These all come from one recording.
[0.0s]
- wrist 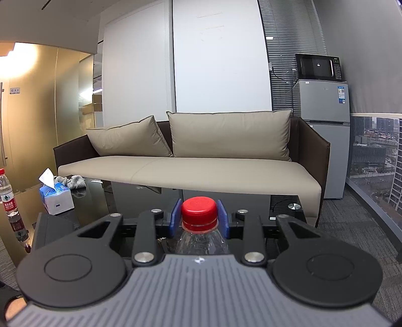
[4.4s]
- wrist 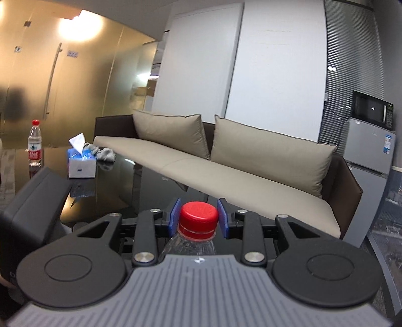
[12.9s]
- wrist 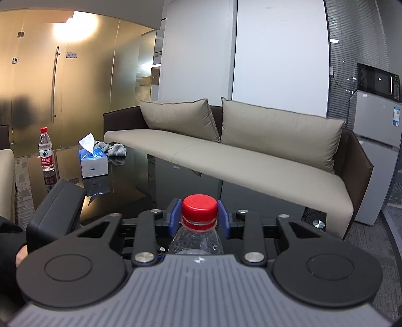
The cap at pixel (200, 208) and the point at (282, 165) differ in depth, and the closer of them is the cap at pixel (200, 208).
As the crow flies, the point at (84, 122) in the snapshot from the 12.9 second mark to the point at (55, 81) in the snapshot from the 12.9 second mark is 0.9m.
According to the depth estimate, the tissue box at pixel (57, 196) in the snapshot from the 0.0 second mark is 0.5m from the camera.
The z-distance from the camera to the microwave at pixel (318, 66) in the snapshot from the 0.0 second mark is 1.2m.
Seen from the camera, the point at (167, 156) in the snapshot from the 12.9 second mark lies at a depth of 1.1m.
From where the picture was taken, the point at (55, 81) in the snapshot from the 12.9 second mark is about 2.1m away.
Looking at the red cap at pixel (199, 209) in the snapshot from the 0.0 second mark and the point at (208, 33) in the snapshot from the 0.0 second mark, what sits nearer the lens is the red cap at pixel (199, 209) in the snapshot from the 0.0 second mark.
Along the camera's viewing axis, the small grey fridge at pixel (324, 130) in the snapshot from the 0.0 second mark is 1.2m out.
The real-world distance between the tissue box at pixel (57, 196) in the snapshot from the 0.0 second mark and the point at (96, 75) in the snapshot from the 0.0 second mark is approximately 3.7m.
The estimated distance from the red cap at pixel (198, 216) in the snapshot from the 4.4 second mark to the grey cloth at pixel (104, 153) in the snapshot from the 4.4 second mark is 0.8m.
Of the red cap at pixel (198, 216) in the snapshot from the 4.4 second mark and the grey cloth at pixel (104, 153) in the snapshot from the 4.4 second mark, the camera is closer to the red cap.
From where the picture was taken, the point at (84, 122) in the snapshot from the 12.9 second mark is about 2.7m away.
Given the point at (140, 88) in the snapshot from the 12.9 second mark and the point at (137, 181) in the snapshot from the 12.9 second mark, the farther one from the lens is the point at (140, 88) in the snapshot from the 12.9 second mark.
